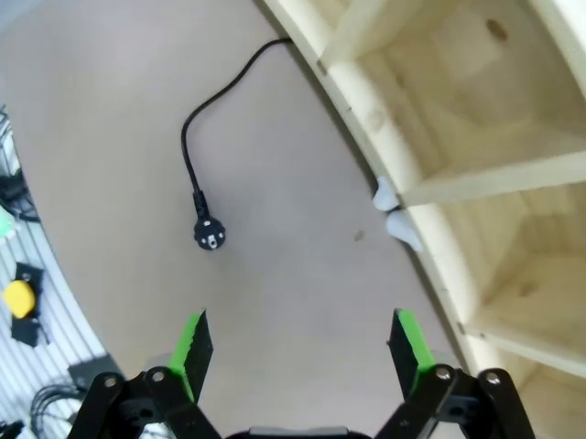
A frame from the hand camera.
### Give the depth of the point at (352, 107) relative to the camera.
roughly 35.4 centimeters

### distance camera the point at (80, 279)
roughly 34.9 centimeters

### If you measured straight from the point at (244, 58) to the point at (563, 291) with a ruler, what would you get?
roughly 50.6 centimeters

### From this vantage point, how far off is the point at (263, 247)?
roughly 39.8 centimeters

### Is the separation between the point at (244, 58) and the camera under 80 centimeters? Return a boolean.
true

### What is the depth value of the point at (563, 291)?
roughly 30.0 centimeters

